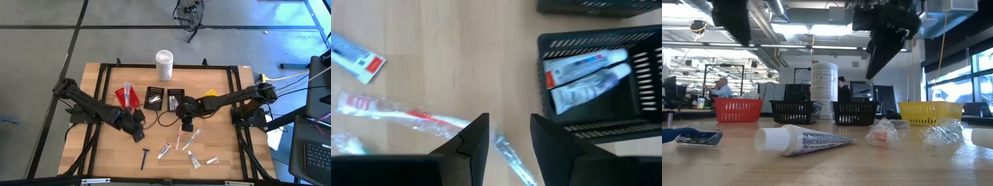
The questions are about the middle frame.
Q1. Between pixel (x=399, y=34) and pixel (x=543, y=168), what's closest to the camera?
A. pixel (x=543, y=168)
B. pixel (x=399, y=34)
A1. A. pixel (x=543, y=168)

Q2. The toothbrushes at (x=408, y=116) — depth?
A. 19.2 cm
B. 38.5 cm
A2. A. 19.2 cm

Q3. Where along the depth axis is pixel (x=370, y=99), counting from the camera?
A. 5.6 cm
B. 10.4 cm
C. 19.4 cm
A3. C. 19.4 cm

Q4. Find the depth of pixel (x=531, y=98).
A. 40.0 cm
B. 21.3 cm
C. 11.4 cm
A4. B. 21.3 cm

